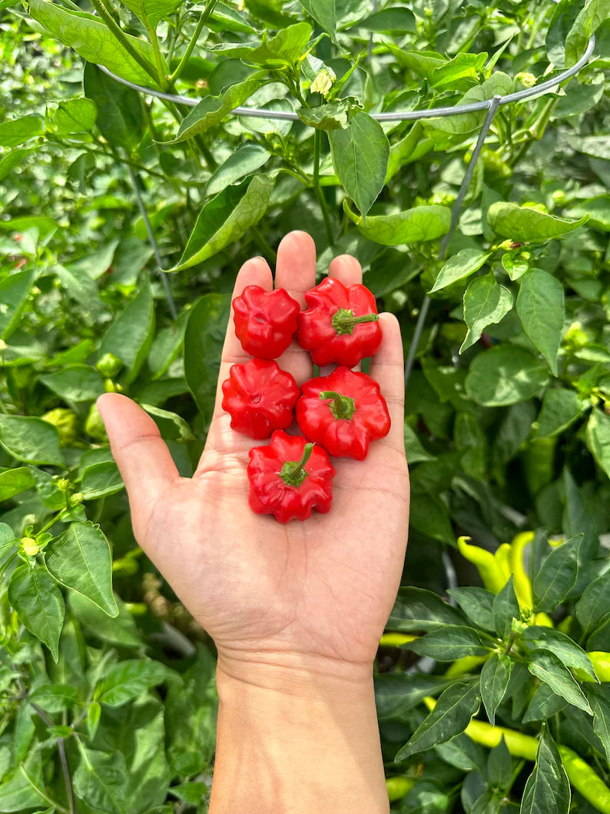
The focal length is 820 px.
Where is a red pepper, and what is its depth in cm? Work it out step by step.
Pixel: (343, 413)
Opposite edges: (301, 391), (386, 433)
Size in pixels = √((386 − 301)² + (433 − 391)²) = 95 px
Real size ≈ 4.4 cm
Depth = focal length × real size ÷ size in pixels = 820 × 4.4 ÷ 95 = 38.0 cm
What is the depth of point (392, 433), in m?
0.378
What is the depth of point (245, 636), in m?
0.343
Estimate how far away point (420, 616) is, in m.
0.358
